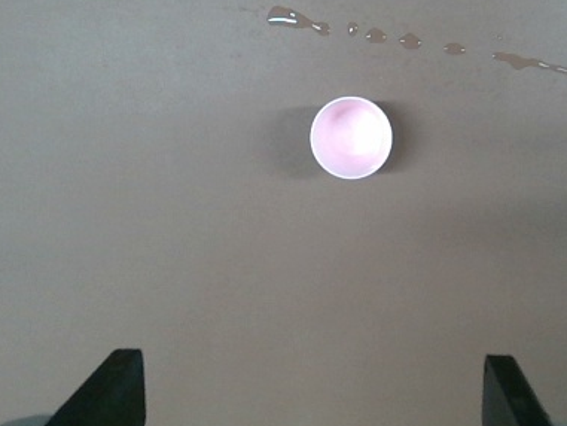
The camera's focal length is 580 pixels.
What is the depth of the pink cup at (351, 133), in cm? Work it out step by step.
True size ≈ 8.4 cm
Edge pixels: (351, 97), (351, 179)
Size in pixels = 179 - 97 = 82 px
Distance from the camera = focal length * true size / size in pixels = 580 * 8.4 / 82 = 59.4 cm
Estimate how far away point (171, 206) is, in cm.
63.6
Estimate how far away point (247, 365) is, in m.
0.663
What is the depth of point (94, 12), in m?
0.605
